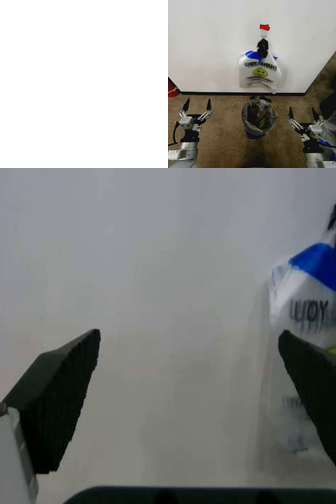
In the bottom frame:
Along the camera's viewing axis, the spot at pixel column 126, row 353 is 492 millimeters out.
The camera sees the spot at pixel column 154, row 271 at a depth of 462 millimeters.
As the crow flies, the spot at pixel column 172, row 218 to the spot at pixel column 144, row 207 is 57 millimeters.
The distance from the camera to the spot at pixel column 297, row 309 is 424 millimeters.
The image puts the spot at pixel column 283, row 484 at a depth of 521 millimeters.
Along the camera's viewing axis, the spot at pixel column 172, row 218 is 444 millimeters out.
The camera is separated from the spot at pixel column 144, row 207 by 441 millimeters.
